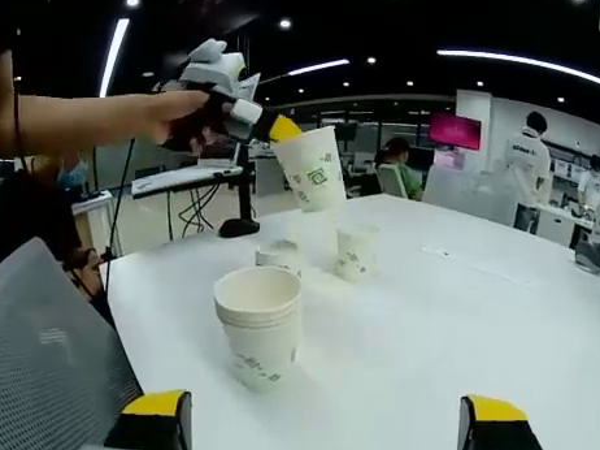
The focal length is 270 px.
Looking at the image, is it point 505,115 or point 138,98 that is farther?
point 505,115

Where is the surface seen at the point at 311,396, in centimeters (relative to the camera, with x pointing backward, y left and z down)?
(-21.2, -0.8, 15.3)

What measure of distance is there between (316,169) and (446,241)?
0.534 m

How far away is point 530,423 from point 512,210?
3.318 feet

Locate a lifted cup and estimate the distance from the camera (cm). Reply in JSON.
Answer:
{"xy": [313, 168], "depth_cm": 27.4}

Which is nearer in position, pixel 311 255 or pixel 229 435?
pixel 229 435

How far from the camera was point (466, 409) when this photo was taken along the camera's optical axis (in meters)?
0.074

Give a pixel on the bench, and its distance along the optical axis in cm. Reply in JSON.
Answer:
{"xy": [452, 360], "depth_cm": 24.3}

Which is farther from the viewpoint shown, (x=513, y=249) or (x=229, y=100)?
(x=513, y=249)

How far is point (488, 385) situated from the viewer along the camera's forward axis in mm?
198

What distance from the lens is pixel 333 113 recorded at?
5438 millimetres

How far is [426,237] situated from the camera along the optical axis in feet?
2.209

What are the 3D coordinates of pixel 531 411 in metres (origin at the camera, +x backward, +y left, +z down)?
(-0.148, -0.230, 0.176)

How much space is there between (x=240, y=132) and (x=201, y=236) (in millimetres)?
416

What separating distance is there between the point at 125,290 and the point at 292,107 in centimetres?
584.2

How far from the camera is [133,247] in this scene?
243.2 centimetres

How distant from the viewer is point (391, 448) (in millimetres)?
151

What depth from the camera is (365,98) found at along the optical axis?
5163mm

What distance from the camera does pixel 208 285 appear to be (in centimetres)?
41.4
